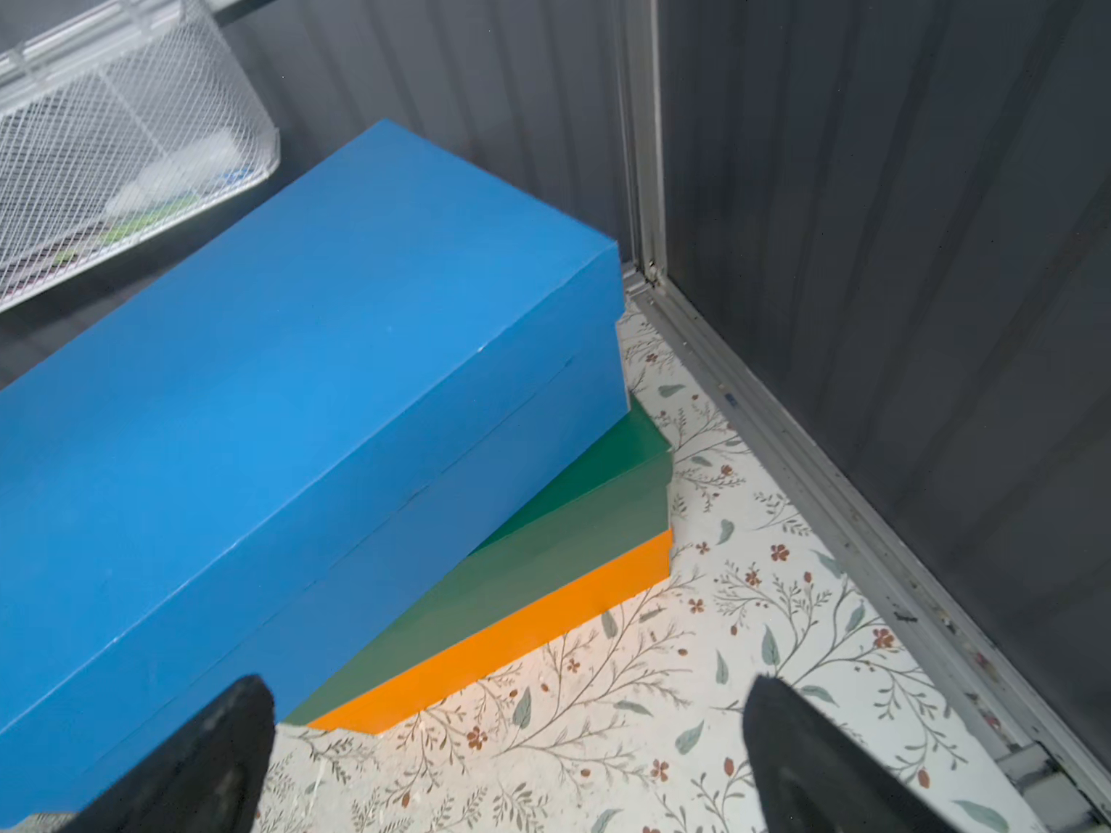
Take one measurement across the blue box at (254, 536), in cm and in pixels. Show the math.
Real span ≈ 26.1 cm
Edges: (101, 322), (344, 663)
Apparent span = √((344 - 101)² + (663 - 322)²) = 419 px
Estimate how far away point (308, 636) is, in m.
0.246
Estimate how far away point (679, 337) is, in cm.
67.6
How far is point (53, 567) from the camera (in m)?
0.211
